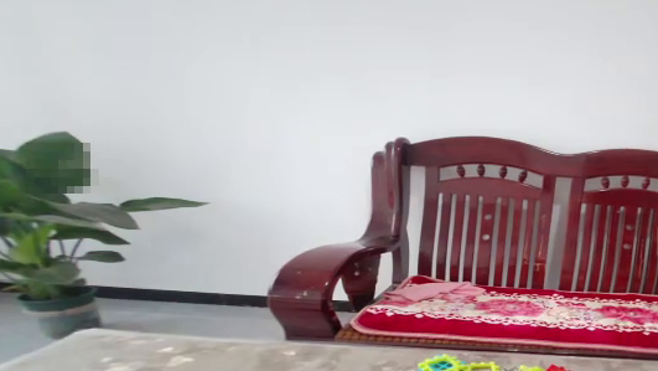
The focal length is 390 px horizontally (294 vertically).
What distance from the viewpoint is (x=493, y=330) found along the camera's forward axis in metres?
0.803

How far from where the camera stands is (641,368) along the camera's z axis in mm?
404

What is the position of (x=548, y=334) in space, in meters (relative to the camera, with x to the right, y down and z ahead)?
(0.433, 0.420, 0.737)

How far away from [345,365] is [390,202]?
0.881 m

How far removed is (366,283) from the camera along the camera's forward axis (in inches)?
47.47

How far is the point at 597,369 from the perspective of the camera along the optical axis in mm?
420

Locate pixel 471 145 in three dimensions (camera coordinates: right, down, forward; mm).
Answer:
(423, -201, 1348)

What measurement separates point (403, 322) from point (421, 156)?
0.742 m

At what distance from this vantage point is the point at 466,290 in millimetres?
1193

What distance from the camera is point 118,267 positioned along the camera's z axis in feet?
5.976

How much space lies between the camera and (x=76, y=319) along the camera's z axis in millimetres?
1956

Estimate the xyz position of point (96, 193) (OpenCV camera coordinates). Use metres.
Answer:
(-0.734, 0.087, 1.968)

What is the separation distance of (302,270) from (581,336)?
658 millimetres

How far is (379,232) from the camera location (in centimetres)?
139.7

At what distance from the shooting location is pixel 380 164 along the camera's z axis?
1.408 m
